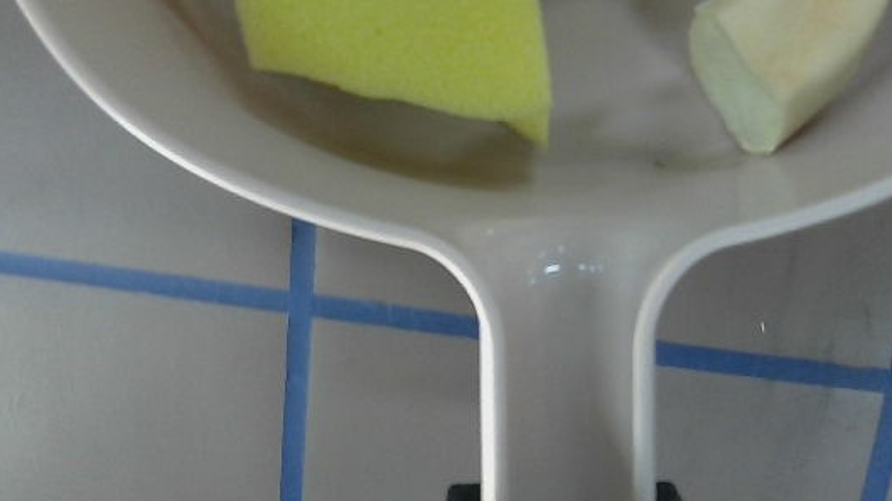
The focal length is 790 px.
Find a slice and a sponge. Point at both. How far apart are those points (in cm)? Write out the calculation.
Slice: at (781, 37), depth ≈ 17.9 cm
Sponge: at (420, 17), depth ≈ 17.6 cm
Difference across the image ≈ 8.2 cm
Depth difference = 17.9 − 17.6 = 0.3 cm
Straight-line distance = √(difference across the image² + depth difference²) = √(8.2² + 0.3²) = 8.2 cm
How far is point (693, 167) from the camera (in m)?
0.186
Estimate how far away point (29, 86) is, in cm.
30.5
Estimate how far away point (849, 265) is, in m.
0.293
